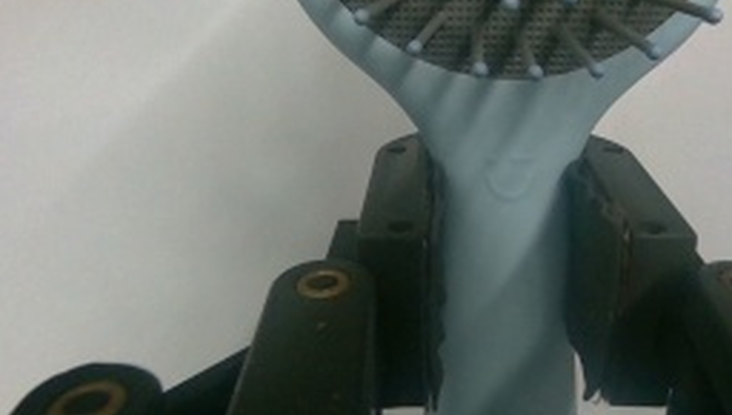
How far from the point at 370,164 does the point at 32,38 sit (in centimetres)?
14.5

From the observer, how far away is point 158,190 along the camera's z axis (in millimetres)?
225

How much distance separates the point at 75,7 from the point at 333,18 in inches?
8.27

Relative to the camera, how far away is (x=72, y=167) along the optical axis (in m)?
0.232

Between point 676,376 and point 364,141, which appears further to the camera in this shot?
point 364,141

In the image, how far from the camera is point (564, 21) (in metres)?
0.079

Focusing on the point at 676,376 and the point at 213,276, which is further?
the point at 213,276

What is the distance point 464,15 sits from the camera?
0.270ft

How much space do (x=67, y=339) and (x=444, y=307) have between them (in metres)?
0.163

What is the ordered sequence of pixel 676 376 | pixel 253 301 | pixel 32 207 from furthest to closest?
pixel 32 207 > pixel 253 301 > pixel 676 376

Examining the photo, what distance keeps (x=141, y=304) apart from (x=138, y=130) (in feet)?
0.209

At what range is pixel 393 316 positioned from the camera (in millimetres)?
78

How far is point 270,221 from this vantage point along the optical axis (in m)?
0.215

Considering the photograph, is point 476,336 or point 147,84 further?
point 147,84

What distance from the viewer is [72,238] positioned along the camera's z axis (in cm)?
22.3

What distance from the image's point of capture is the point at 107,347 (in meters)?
0.209

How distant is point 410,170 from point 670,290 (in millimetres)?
40

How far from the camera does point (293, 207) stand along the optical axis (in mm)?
216

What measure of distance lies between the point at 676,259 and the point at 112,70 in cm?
22.5

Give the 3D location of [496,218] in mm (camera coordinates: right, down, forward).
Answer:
(19, 2, 90)

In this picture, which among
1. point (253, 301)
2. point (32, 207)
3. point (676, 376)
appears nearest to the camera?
point (676, 376)

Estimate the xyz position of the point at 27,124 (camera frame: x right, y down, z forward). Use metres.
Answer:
(-0.123, -0.031, 0.241)

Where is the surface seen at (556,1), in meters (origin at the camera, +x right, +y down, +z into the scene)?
(0.025, -0.027, 0.079)
